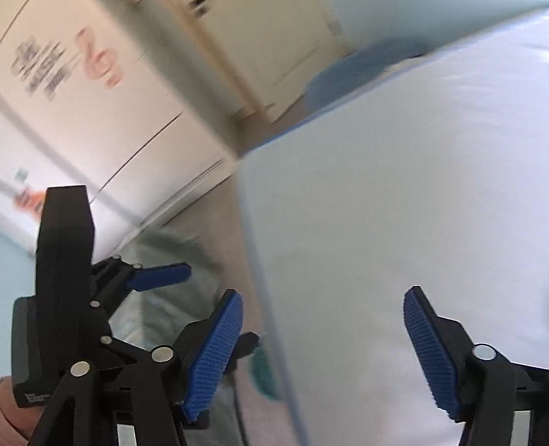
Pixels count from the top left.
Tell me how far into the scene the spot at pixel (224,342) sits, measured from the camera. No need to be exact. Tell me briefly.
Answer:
0.1 meters or so.
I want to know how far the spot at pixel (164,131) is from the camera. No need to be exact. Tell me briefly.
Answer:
1.5 meters or so.
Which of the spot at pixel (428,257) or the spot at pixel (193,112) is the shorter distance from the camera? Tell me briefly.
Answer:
The spot at pixel (428,257), it seems.
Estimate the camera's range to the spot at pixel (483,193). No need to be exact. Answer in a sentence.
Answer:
It's about 0.2 meters away.
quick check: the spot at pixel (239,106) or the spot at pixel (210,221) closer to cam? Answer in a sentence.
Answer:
The spot at pixel (210,221) is closest.
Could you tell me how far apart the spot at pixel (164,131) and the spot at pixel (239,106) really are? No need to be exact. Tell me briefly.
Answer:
approx 0.7 meters
